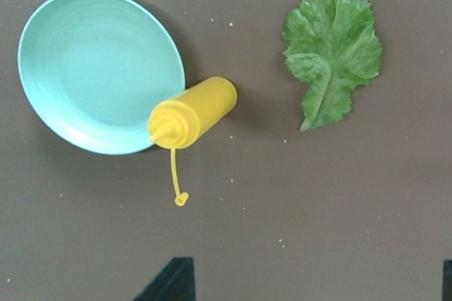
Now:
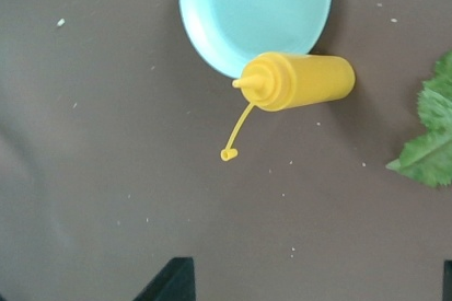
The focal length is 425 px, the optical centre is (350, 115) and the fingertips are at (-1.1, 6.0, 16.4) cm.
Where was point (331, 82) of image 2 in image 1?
[218, 98]
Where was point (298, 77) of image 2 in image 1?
[193, 107]
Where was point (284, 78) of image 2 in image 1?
[183, 114]
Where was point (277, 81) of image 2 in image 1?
[180, 120]
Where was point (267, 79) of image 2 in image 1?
[171, 123]
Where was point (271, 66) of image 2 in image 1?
[168, 111]
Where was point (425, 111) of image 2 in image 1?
[298, 71]
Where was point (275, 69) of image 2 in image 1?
[172, 112]
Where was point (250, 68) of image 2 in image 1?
[153, 124]
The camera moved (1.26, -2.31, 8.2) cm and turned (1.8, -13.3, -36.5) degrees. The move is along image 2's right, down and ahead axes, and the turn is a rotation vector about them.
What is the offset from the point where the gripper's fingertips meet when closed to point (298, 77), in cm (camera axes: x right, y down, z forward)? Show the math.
In image 1: (193, 107)
Lens distortion: small
With the camera's turn undone = (193, 107) rotated by (-1.8, 13.3, 36.5) degrees = (321, 62)
Parallax in x = 321 - 298 = 23 px
Pixels from centre = 321 - 350 = -29 px
Depth = (focal length * move right - pixels from centre * move ahead) / parallax = (425 * 1.26 - (-29) * 8.2) / 23 = (535.5 - (-237.8)) / 23 = 773.3 / 23 = 33.6 cm
Right of the camera = (x - centre x) * depth / focal length = (298 - 350) * 33.6 / 425 = -4.1 cm
Down from the camera = (y - centre y) * depth / focal length = (77 - 115) * 33.6 / 425 = -3.0 cm
From the fingertips = (right, down, depth) - fingertips = (-4.1, -3.0, 33.6) - (-1.1, 6.0, 16.4) = (-3.0, -9.0, 17.2) cm
Would the fingertips close on that exact spot? no
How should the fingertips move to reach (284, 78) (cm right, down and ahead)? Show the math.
In image 1: (183, 114)
Lens distortion: small
With the camera's turn undone = (183, 114) rotated by (-1.8, 13.3, 36.5) degrees = (310, 62)
Parallax in x = 310 - 284 = 26 px
Pixels from centre = 310 - 350 = -40 px
Depth = (focal length * move right - pixels from centre * move ahead) / parallax = (425 * 1.26 - (-40) * 8.2) / 26 = (535.5 - (-328)) / 26 = 863.5 / 26 = 33.2 cm
Right of the camera = (x - centre x) * depth / focal length = (284 - 350) * 33.2 / 425 = -5.2 cm
Down from the camera = (y - centre y) * depth / focal length = (78 - 115) * 33.2 / 425 = -2.9 cm
From the fingertips = (right, down, depth) - fingertips = (-5.2, -2.9, 33.2) - (-1.1, 6.0, 16.4) = (-4.1, -8.9, 16.8) cm
Would the fingertips close on that exact spot? no
